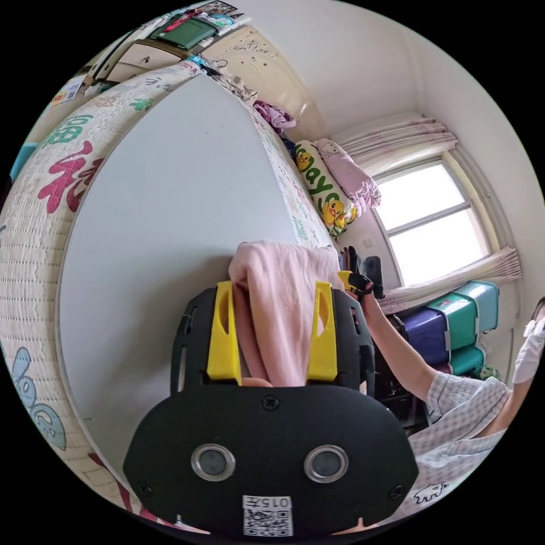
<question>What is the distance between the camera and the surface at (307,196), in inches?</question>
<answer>43.1</answer>
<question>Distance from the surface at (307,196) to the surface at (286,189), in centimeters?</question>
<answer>54.0</answer>
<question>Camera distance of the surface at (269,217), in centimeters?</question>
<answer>34.9</answer>
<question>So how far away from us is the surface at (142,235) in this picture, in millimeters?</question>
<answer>109</answer>
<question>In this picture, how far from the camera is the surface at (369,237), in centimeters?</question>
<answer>155.6</answer>
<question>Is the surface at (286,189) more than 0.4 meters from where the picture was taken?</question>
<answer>Yes.</answer>
